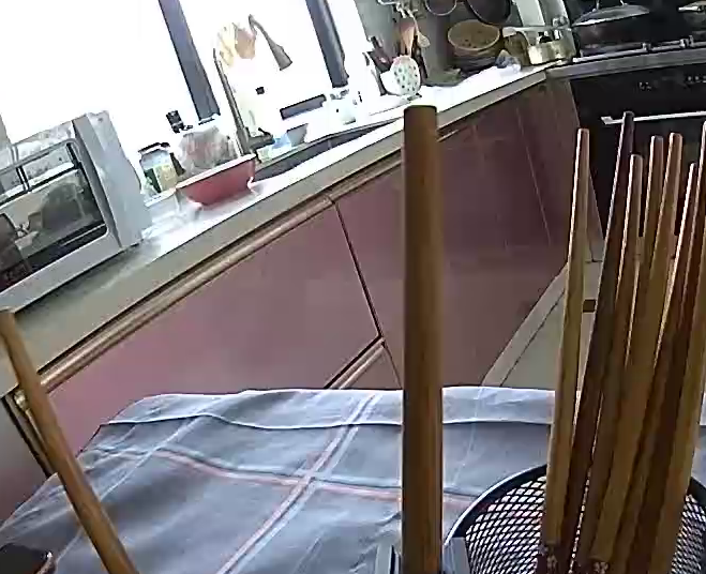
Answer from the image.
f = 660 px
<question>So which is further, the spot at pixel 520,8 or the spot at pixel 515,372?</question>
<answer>The spot at pixel 520,8.</answer>
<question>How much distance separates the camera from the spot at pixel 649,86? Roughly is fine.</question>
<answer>2.1 m.</answer>
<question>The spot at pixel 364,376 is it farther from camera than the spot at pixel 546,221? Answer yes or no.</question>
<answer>No.</answer>
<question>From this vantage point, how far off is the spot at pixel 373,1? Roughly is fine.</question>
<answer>2.4 m.</answer>
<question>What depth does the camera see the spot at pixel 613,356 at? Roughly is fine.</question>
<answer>0.2 m.</answer>
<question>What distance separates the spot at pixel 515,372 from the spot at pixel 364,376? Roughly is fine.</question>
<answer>0.8 m.</answer>
